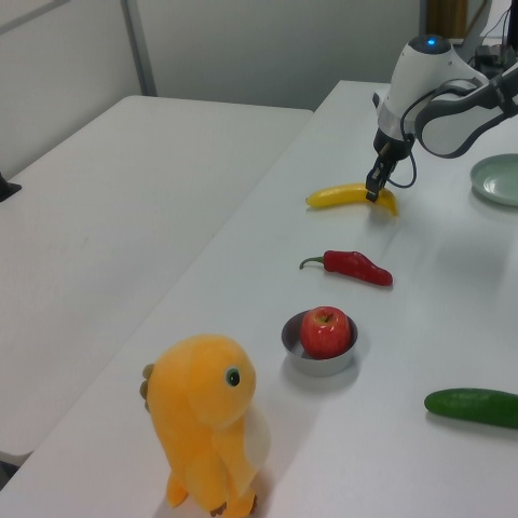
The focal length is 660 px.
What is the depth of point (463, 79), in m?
1.10
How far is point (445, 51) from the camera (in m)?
1.09
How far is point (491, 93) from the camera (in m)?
1.00
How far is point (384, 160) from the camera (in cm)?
125.8
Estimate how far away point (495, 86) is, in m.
0.99
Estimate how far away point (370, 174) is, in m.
1.26
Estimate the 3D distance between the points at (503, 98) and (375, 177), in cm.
32.4
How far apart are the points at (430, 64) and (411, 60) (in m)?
0.03
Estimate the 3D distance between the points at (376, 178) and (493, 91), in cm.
32.0
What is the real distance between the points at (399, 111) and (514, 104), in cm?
22.6
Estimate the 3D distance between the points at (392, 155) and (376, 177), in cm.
5.1
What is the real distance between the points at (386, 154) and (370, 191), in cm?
11.1
